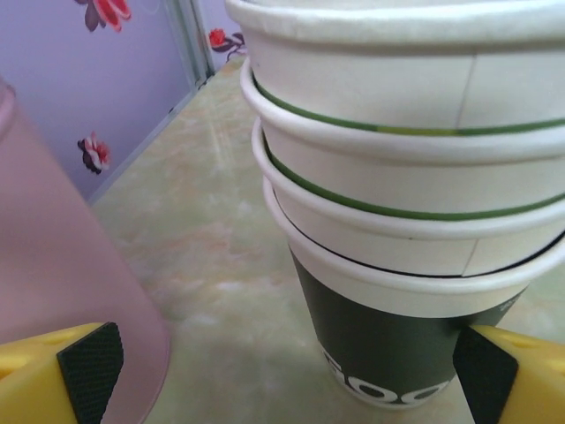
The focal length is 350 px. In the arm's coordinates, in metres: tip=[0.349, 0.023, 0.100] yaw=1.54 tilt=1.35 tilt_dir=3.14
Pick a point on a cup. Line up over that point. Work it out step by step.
Cup: pixel (387, 327)
Spot straight below the gripper: below the image
Error right in the image ~ 0.027 m
Error up in the image ~ -0.002 m
Image right, in the arm's axes = (cos(yaw), sin(yaw)) = (cos(1.54), sin(1.54)) = (0.031, 1.000)
Image up, in the arm's axes = (-sin(yaw), cos(yaw)) = (-1.000, 0.031)
Move = error right * image right + error up * image up = 0.027 * (0.031, 1.000) + (-0.002) * (-1.000, 0.031) = (0.003, 0.027) m
Goal = tip + move = (0.349, 0.023) + (0.003, 0.027) = (0.352, 0.050) m
Length of the move = sqrt(0.003**2 + 0.027**2) = 0.027 m
Lined up to begin with (within 0.02 m)? 0.027 >= 0.02, so no
